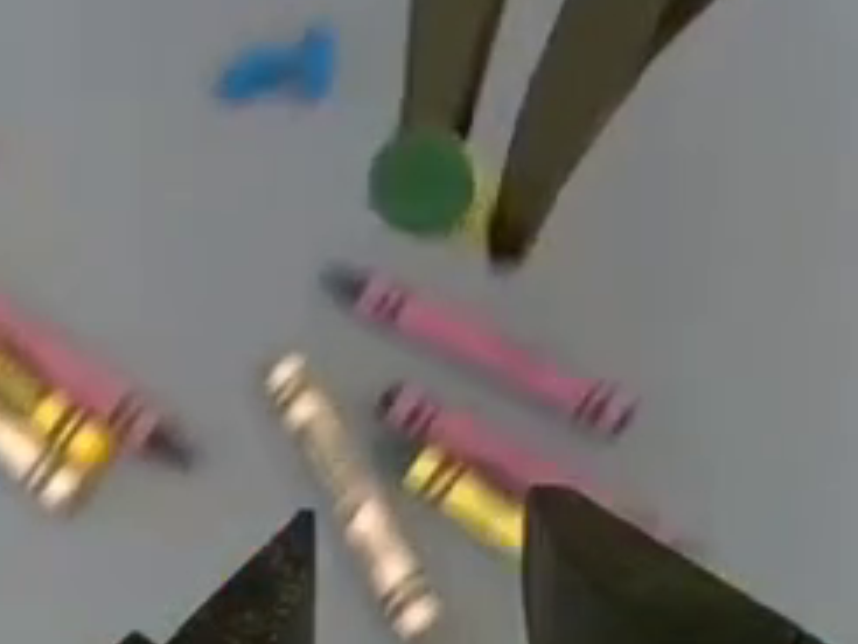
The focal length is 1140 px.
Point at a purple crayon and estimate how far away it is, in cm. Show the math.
Pixel: (383, 299)
Opposite edges: (323, 274), (627, 418)
Size in the image = sqrt((627 - 323)**2 + (418 - 274)**2) = 336 px
Actual size ~ 9.3 cm
Distance = focal length * actual size / size in the image = 1140 * 9.3 / 336 = 31.6 cm
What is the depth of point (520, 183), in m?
0.132
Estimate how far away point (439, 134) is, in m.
0.133
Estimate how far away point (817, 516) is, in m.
0.301
